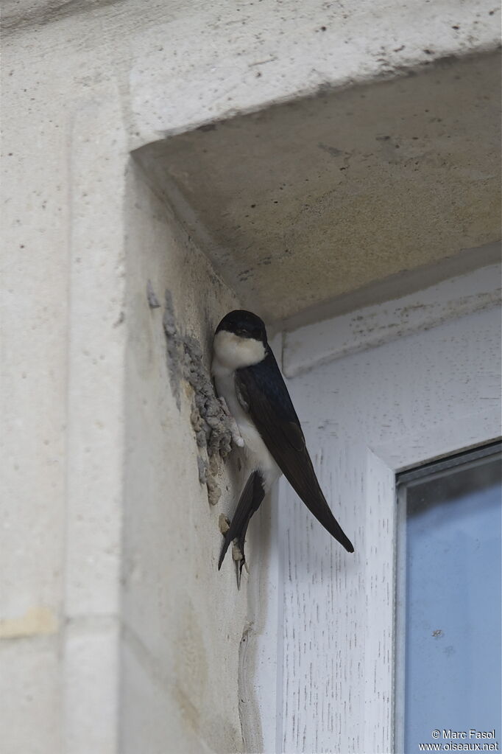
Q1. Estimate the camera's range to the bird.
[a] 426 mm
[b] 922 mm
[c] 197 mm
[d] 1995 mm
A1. b

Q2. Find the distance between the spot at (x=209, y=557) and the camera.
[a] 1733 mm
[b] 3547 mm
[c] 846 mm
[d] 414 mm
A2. c

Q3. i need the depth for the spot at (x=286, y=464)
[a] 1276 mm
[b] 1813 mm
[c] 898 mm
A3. c

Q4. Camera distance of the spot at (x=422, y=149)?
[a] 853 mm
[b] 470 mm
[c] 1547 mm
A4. a

